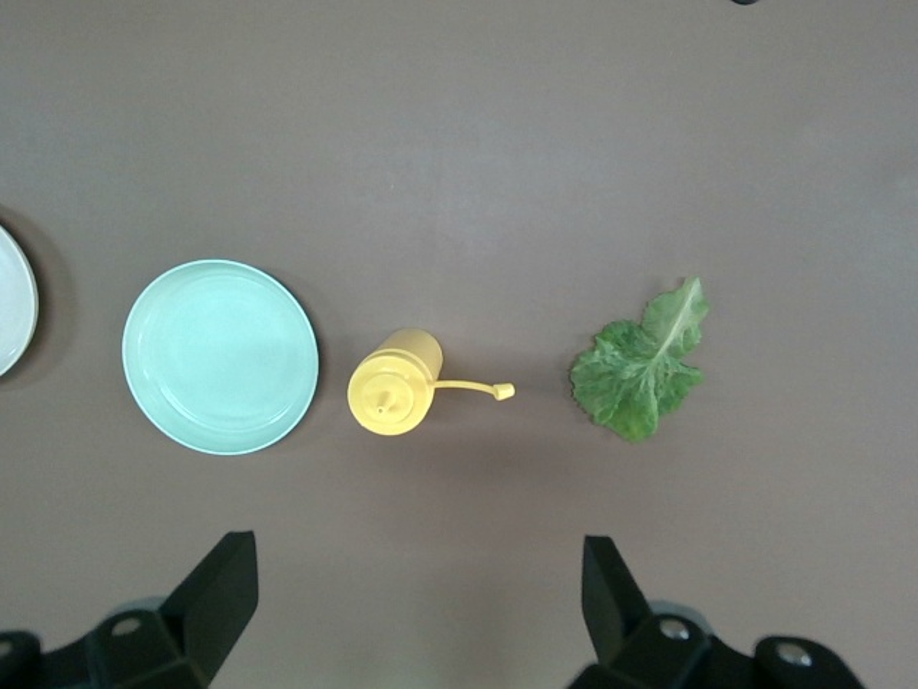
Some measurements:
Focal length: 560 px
- gripper opening for the lettuce leaf (centimetres): 10.5
- farther of the yellow squeeze bottle and the lettuce leaf: lettuce leaf
- measured depth of the mint green plate (centimetres): 56.9
- longest side of the lettuce leaf (centimetres): 16.4
